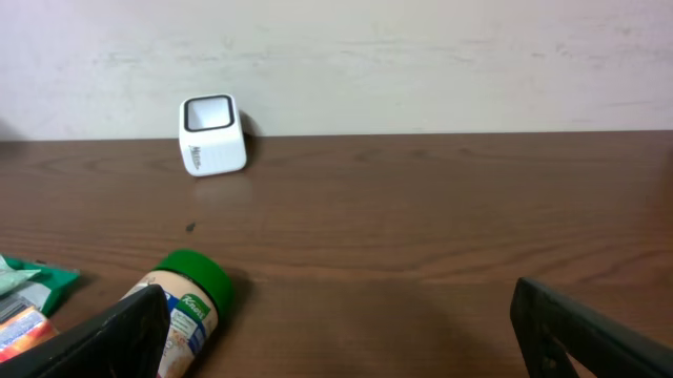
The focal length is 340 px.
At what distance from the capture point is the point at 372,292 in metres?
0.30

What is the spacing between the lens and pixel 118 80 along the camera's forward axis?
581 mm

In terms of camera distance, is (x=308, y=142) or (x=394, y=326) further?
(x=308, y=142)

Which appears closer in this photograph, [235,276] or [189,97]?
[235,276]

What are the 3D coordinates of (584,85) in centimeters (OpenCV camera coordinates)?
(39.5, -16.1, 53.2)

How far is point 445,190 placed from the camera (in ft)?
1.43

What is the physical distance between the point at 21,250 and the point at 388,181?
0.44 m

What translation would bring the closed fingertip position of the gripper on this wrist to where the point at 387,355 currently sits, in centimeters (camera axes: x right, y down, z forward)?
(4.0, 8.9, 15.6)

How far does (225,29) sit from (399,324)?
1.606ft

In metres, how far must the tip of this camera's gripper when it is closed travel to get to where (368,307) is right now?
0.21

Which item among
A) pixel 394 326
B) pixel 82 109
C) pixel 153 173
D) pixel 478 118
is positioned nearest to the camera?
pixel 394 326

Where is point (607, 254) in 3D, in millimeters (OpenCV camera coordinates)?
(265, 65, 327)

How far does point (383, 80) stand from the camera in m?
0.55

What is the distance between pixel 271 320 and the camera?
282mm

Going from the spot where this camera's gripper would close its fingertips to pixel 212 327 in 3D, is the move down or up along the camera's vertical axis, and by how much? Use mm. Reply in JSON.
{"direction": "down", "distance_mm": 68}

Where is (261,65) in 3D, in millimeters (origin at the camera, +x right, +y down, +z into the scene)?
(-117, -198, 551)

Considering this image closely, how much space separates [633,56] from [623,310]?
0.43m

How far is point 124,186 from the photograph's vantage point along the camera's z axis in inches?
19.07

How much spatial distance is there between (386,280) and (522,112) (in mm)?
418

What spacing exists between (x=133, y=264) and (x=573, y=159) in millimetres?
585

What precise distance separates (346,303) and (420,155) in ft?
0.98

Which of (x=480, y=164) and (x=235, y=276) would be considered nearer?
(x=235, y=276)

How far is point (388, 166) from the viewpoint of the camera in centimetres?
49.9

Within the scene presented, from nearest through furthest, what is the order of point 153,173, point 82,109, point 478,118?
point 153,173 → point 478,118 → point 82,109

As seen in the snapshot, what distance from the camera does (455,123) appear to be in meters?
0.58

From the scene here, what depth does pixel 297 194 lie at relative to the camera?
0.45m

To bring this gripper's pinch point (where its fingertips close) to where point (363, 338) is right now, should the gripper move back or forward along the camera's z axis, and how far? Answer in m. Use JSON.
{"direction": "forward", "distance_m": 0.169}
